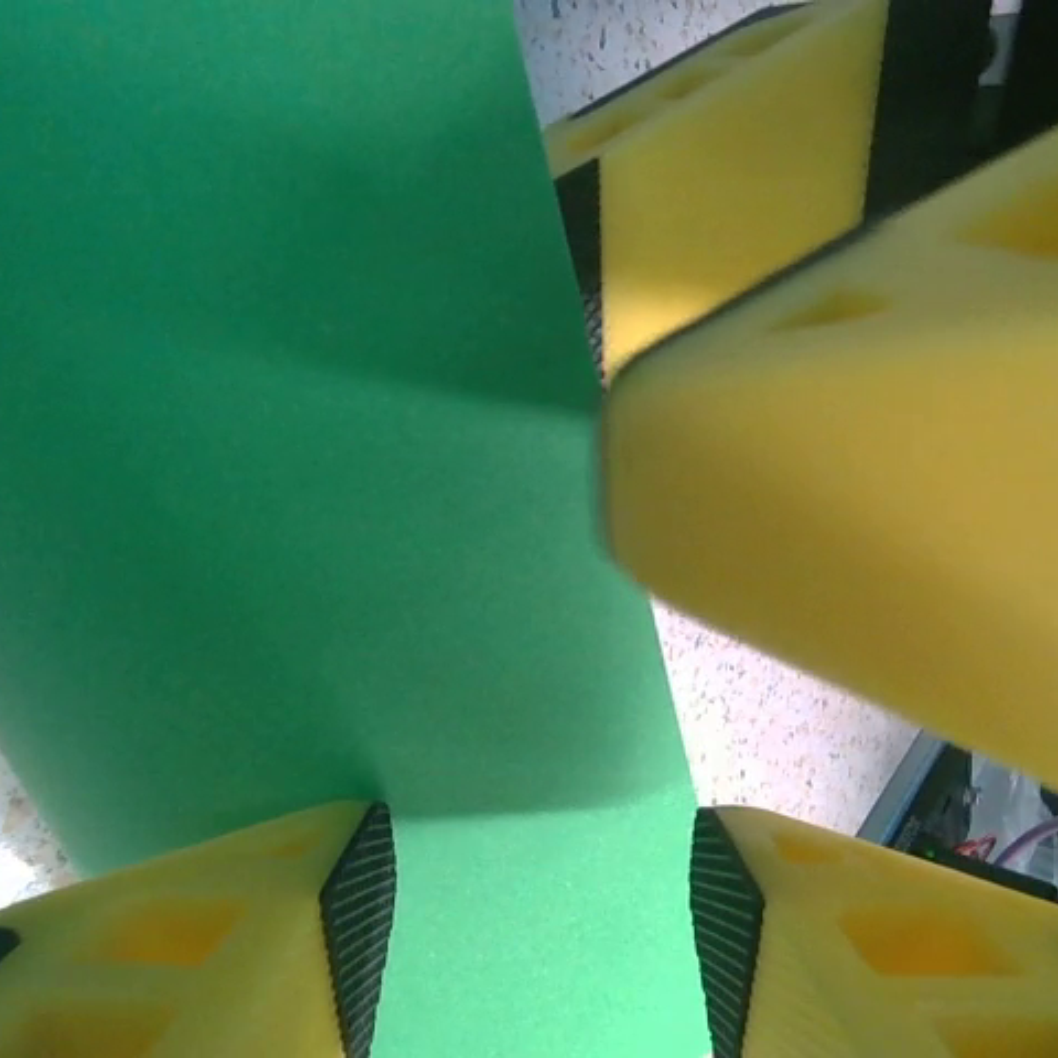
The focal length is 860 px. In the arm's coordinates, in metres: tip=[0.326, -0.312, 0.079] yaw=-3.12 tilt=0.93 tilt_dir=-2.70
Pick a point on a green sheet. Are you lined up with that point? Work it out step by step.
Green sheet: pixel (210, 386)
Going straight down, the gripper lands at: (516, 831)
Offset right in the image ≈ -0.027 m
Offset up in the image ≈ 0.049 m
Image right, in the arm's axes = (cos(yaw), sin(yaw)) = (cos(-3.12), sin(-3.12)) = (-1.000, -0.022)
Image up, in the arm's axes = (-sin(yaw), cos(yaw)) = (0.022, -1.000)
Move = offset right × image right + offset up × image up = -0.027 × (-1.000, -0.022) + 0.049 × (0.022, -1.000) = (0.028, -0.048) m
Target = tip + move = (0.326, -0.312) + (0.028, -0.048) = (0.354, -0.360) m
Distance to move = √(0.028² + (-0.048)²) = 0.056 m
Lined up (within 0.02 m)? 0.056 ≥ 0.02, so no
